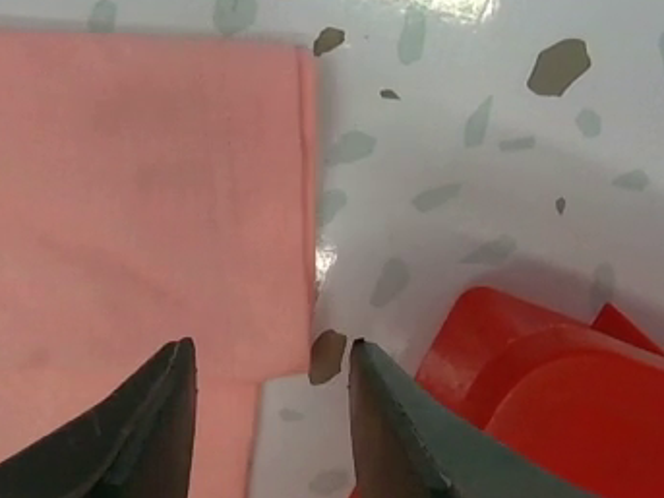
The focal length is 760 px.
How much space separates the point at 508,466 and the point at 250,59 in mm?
152

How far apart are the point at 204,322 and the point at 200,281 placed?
14 mm

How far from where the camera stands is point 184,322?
237 mm

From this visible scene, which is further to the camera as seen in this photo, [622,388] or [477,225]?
[477,225]

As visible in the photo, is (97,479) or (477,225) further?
(477,225)

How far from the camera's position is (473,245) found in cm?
24.0

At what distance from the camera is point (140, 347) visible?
0.238m

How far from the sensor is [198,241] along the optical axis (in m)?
0.227

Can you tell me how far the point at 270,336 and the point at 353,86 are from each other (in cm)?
8.2

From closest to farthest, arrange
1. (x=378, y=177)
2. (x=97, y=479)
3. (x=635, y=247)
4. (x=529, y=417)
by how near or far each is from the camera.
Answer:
(x=97, y=479) → (x=529, y=417) → (x=378, y=177) → (x=635, y=247)

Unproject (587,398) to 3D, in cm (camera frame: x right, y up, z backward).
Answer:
(5.6, -3.3, -17.0)

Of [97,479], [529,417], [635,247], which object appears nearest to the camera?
[97,479]

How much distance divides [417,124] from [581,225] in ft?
0.208

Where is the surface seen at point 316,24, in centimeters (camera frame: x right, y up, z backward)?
(-0.5, 6.1, -20.9)

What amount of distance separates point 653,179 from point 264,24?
0.128 meters

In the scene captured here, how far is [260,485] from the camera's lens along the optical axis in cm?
26.4

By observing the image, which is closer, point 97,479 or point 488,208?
point 97,479

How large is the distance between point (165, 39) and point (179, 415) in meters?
0.121

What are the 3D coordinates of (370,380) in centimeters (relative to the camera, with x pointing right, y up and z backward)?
(0.6, -2.0, -11.8)

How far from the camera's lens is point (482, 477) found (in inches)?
3.13

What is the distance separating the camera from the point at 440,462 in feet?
0.278

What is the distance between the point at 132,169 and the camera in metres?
0.216

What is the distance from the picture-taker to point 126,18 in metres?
0.201
